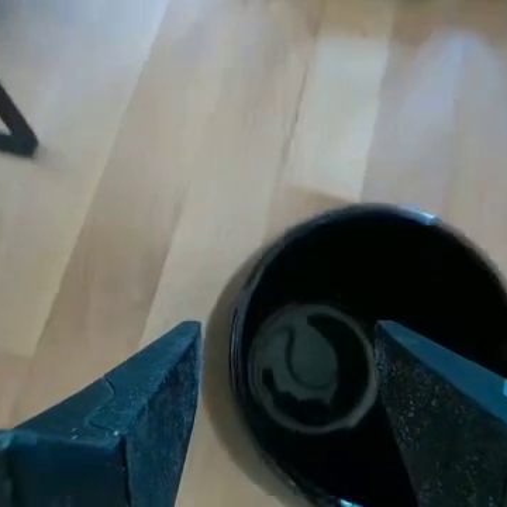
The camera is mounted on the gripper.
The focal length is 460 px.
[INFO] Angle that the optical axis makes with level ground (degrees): 72
